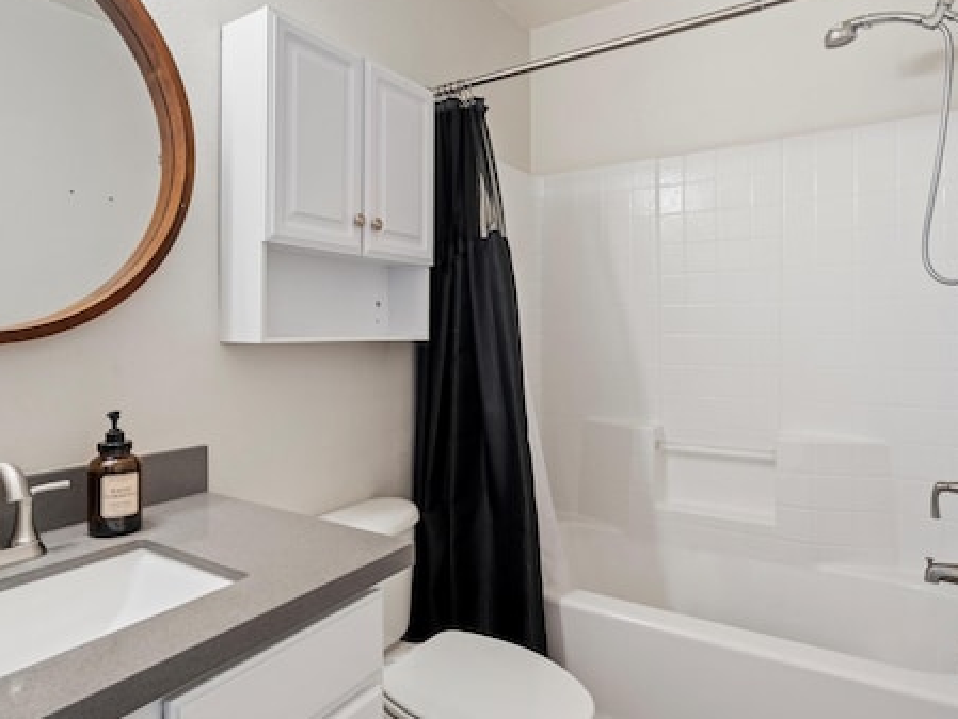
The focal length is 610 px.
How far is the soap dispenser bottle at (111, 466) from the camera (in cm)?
103.8
